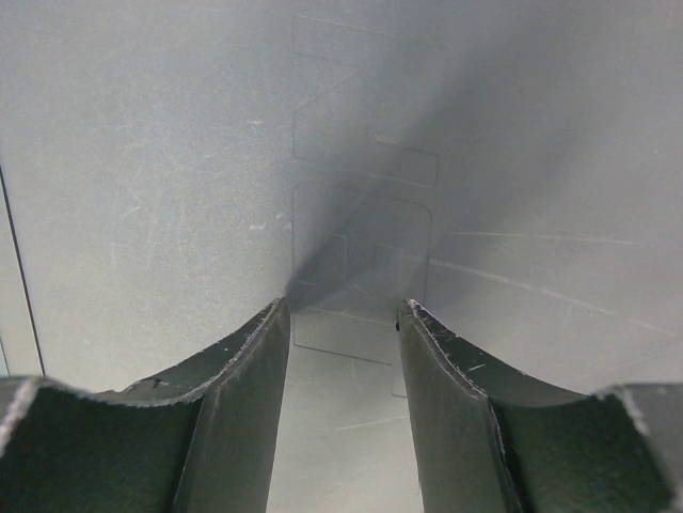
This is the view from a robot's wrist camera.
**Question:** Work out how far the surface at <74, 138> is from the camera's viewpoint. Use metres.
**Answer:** Its depth is about 0.142 m.

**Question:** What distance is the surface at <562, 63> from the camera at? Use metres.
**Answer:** I'd estimate 0.126 m.

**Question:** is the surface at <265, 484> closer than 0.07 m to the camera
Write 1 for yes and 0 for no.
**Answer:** 0

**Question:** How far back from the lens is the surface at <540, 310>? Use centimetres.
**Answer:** 14.9 cm.

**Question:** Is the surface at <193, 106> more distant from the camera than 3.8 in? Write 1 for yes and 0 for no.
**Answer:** 1

